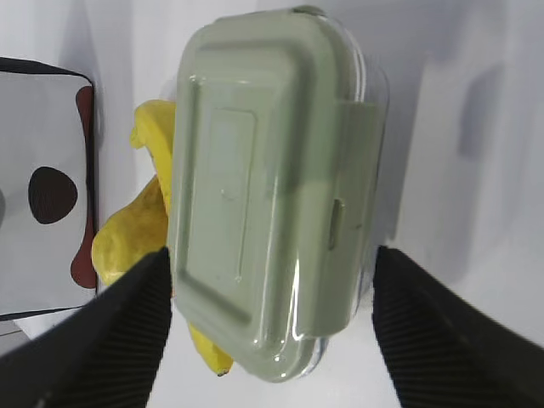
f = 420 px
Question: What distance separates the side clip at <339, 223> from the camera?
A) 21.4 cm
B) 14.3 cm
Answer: B

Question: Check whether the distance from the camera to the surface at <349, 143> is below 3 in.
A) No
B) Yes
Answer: A

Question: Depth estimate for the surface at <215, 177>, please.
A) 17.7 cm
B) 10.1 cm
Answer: A

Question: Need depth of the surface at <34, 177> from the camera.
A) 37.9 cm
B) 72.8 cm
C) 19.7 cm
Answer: A

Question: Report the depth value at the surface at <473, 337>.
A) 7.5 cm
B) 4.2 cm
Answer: A

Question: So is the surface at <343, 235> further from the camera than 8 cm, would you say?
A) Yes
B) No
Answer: A

